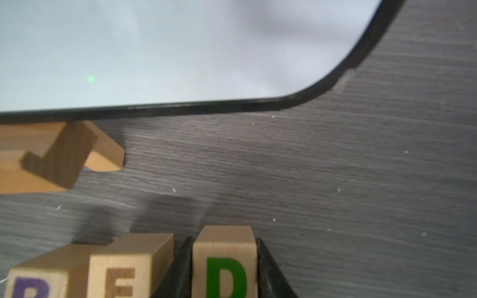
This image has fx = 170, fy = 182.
Relative to my fingers, the wooden stand seen at (45, 151) is on my left.
For the arm to point straight at the wooden stand seen at (45, 151), its up/down shift in the gripper's own frame is 6 cm up.
